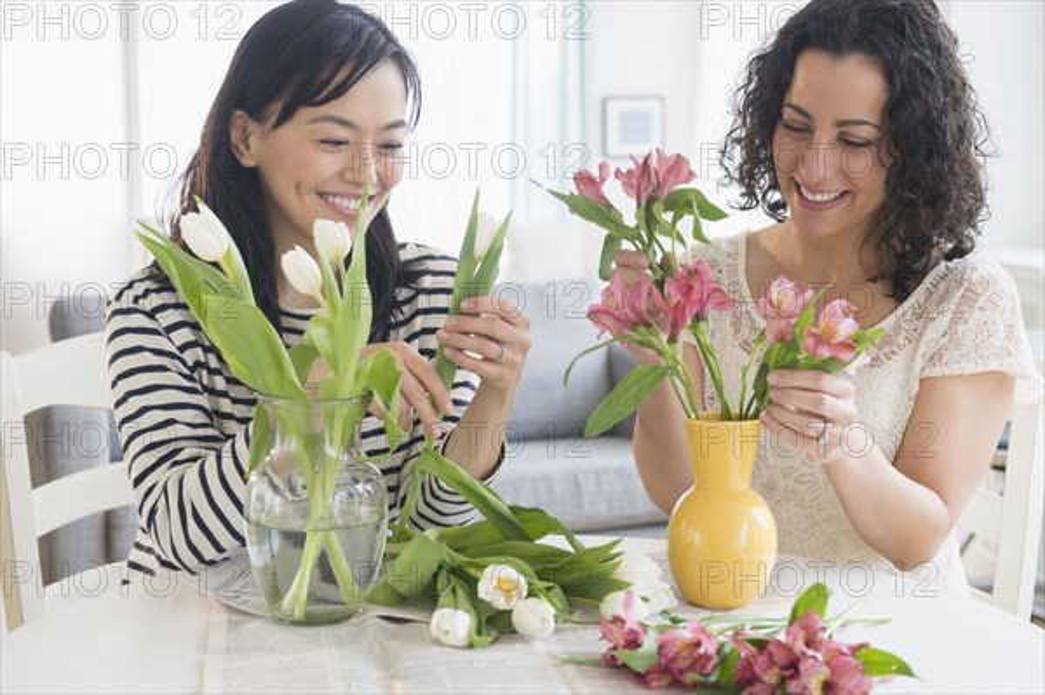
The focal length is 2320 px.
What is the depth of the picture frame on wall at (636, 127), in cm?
742.0
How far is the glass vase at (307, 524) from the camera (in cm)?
213.6
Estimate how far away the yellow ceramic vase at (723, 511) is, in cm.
221.3
